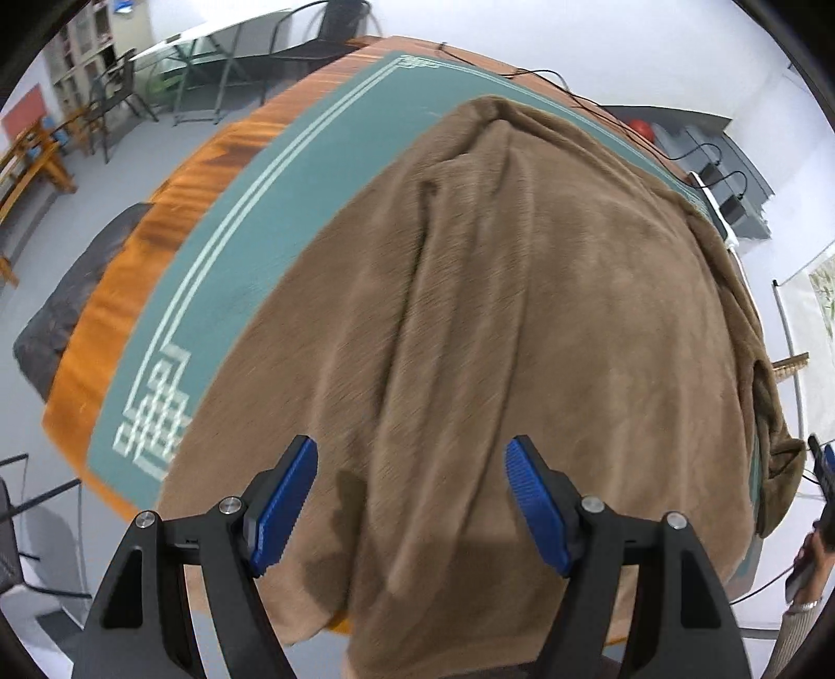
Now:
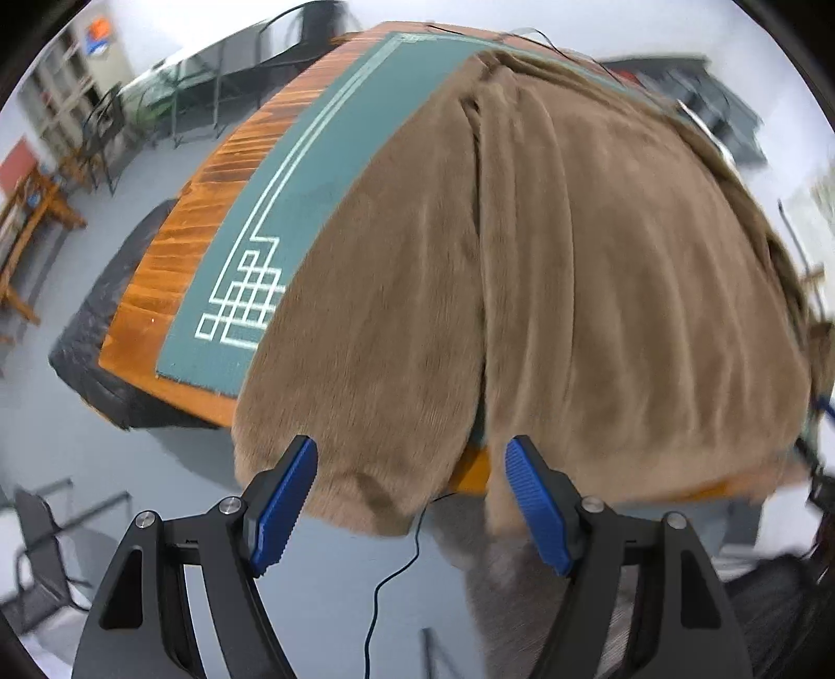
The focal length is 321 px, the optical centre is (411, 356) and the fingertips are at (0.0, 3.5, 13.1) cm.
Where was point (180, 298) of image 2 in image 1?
[104, 392]
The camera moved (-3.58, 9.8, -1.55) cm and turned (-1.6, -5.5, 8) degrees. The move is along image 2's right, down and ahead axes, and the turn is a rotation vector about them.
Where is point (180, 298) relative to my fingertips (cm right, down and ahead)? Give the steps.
In image 1: (104, 392)
Lens distortion: too large to triangulate
Depth by eye ≈ 19.5 cm
Right of the camera ≈ -17.6 cm
Down from the camera ≈ -4.4 cm
Offset = (right, down, depth) − fingertips = (-17.6, -4.4, 19.5) − (0.0, 3.5, 13.1) = (-17.6, -7.9, 6.4) cm
Between the fingers? no
